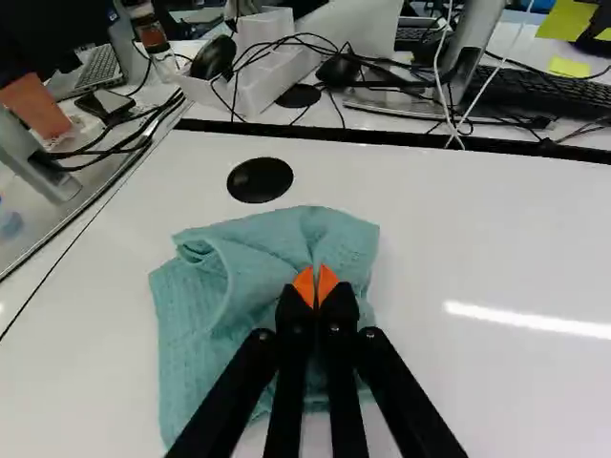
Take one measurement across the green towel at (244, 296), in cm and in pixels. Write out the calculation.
Actual size: about 21.3 cm
Opposite edges: (158, 349), (367, 222)
Size in the image = sqrt((367 - 158)^2 + (349 - 222)^2) = 245 px
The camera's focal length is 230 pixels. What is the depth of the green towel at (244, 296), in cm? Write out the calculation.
Depth = focal length * actual size / size in the image = 230 * 21.3 / 245 = 20.0 cm
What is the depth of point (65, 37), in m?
0.358
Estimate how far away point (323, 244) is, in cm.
21.2
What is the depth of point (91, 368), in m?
0.180
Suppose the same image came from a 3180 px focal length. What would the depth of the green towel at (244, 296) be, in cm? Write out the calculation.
Depth = focal length * actual size / size in the image = 3180 * 21.3 / 245 = 276.5 cm
